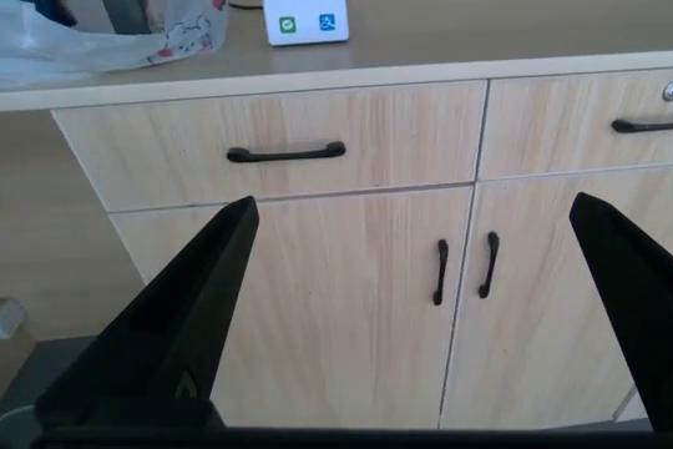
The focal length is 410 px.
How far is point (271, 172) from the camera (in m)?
0.473
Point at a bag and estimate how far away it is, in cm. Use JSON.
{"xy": [102, 45], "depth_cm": 36.5}
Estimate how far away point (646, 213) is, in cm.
62.3
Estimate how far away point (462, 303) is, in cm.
69.3
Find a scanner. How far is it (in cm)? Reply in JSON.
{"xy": [305, 20], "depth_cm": 45.4}
